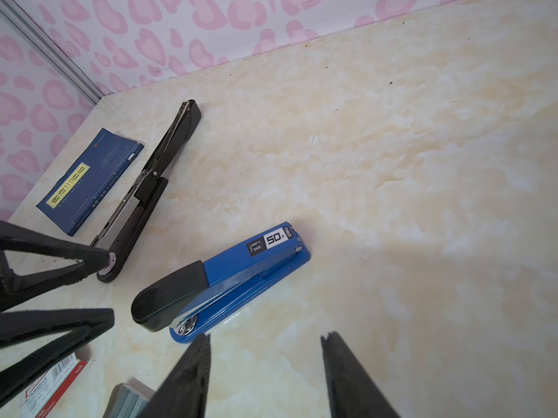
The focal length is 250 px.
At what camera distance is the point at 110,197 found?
0.395 metres

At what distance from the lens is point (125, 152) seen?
1.413 ft

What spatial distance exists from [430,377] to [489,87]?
259 millimetres

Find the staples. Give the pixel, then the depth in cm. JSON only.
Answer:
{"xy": [129, 402], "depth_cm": 21.0}

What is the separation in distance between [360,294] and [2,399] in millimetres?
226

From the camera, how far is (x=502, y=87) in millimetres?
251

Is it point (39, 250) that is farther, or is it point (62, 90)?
point (62, 90)

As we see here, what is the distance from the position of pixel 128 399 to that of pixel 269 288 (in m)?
0.157

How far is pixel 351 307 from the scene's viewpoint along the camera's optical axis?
0.653 ft

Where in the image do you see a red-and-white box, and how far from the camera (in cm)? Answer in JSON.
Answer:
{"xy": [49, 385], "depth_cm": 24.2}

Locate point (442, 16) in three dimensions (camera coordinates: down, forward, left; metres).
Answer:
(-0.235, 0.331, -0.212)

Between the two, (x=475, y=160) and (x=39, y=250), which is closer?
(x=39, y=250)

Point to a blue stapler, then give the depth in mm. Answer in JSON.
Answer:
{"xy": [220, 280], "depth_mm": 192}

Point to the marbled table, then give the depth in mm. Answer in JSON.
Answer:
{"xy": [447, 178], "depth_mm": 225}

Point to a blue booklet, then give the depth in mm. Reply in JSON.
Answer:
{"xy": [91, 181], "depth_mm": 419}

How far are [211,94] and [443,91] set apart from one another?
355mm

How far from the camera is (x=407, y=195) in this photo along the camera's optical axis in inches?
9.02

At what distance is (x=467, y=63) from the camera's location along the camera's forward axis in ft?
0.917

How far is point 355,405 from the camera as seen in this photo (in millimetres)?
64

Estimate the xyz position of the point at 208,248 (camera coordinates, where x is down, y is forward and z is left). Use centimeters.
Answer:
(4.2, 27.5, 8.1)

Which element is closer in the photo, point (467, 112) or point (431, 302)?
point (431, 302)

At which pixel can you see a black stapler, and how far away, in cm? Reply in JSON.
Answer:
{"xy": [151, 189], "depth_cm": 34.7}

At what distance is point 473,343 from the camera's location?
167 mm
